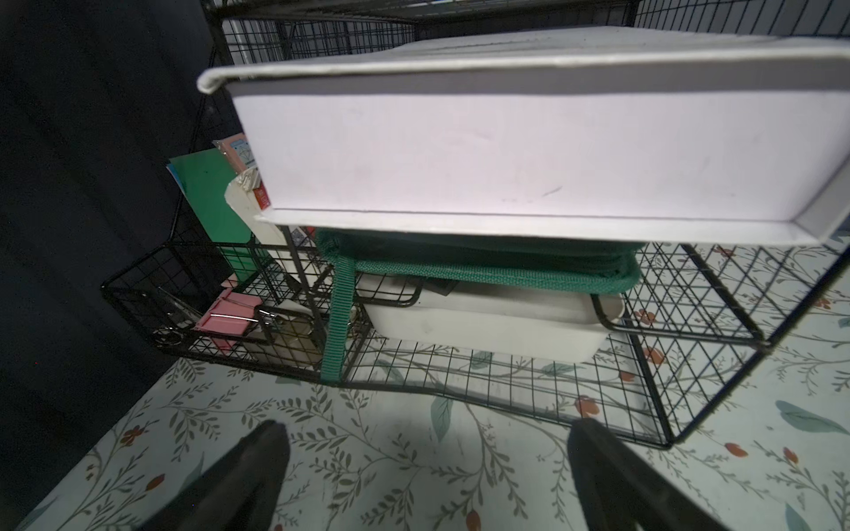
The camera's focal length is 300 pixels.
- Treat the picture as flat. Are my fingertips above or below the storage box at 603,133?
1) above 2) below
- 2) below
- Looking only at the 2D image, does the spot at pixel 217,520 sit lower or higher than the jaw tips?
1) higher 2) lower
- 2) lower
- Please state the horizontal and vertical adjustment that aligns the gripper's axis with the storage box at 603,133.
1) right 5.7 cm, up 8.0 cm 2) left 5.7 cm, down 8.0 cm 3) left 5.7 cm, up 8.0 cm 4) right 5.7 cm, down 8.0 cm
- 1) right 5.7 cm, up 8.0 cm
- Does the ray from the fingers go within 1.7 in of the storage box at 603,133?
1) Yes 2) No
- 2) No
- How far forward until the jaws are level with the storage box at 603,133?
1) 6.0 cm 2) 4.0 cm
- 2) 4.0 cm
